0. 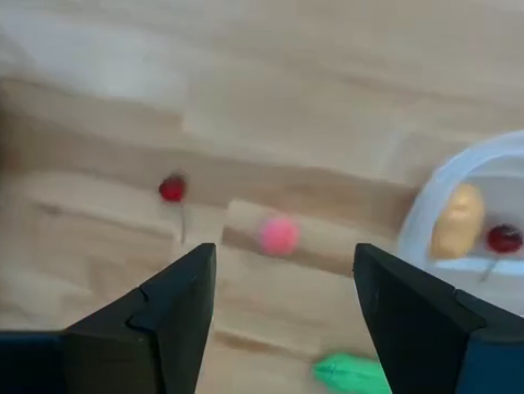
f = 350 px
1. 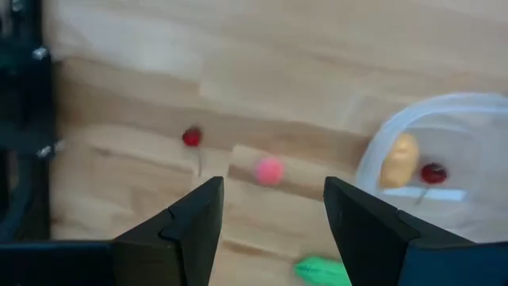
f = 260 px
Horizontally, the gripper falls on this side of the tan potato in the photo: left
